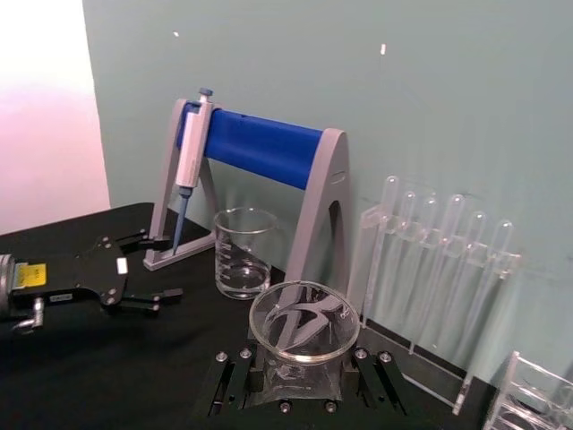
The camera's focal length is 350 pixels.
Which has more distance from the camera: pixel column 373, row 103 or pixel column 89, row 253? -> Pixel column 373, row 103.
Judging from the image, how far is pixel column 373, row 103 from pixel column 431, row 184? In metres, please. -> Roughly 0.120m.
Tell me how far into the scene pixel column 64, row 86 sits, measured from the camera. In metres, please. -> Roughly 0.878m.
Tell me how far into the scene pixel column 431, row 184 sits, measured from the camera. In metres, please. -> Roughly 0.409m.
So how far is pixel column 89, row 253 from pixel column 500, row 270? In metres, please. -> Roughly 0.403m.
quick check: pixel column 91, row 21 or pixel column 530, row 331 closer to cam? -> Pixel column 530, row 331.
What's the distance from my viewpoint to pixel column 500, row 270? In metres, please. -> Roughly 0.325m.
